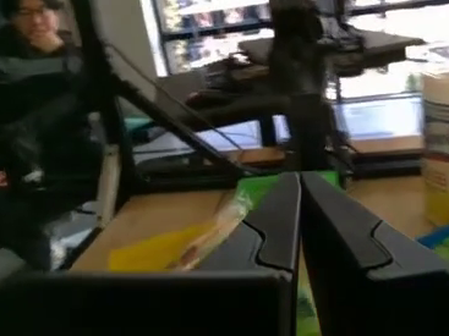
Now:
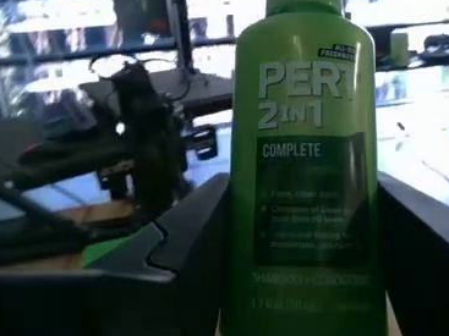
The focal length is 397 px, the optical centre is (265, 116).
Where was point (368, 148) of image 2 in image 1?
moved
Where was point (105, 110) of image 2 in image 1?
[262, 64]
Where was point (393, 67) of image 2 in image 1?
out of view
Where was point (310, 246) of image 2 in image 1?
moved
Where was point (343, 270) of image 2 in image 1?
moved
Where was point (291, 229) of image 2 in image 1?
moved
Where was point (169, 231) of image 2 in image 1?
on the gripper
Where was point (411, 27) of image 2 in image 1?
out of view
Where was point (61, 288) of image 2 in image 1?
on the gripper
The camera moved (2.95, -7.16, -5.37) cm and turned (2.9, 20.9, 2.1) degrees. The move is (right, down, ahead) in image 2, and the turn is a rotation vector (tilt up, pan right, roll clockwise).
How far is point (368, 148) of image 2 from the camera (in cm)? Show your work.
Same point in image 1: it moved, so can't triangulate
Depth by eye ≈ 9.3 cm
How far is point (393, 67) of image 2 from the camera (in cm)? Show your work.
Same point in image 1: out of view, so can't triangulate
Depth by eye ≈ 242.7 cm
